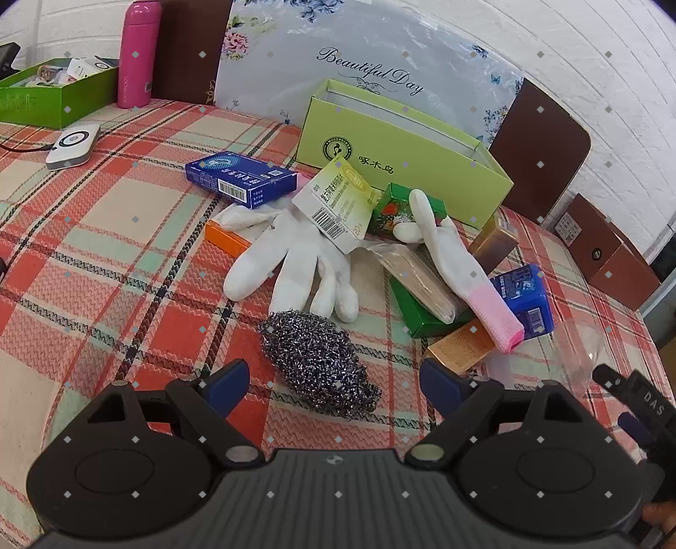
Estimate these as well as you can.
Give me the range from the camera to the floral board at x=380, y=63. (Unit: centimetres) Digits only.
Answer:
38.8
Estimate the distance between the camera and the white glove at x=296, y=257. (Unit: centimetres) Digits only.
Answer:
23.3
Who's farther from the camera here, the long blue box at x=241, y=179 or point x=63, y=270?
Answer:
long blue box at x=241, y=179
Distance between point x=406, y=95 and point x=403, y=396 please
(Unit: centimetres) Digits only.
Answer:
44.1
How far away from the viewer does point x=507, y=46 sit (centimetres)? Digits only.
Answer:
34.7
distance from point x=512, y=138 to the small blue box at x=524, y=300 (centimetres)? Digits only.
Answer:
37.0
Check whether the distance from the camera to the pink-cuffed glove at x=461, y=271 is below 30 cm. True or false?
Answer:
True.
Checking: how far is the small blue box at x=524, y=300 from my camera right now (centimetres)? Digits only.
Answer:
24.5
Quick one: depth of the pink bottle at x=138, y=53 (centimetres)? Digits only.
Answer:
31.5
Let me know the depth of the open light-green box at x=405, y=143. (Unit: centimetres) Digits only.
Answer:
33.2
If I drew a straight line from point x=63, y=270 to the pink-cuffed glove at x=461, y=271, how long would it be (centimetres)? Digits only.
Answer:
31.2
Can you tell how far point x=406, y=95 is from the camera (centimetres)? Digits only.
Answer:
42.2
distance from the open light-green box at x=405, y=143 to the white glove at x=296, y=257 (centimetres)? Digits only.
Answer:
20.8
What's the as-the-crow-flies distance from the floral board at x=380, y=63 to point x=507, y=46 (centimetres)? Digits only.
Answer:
22.9
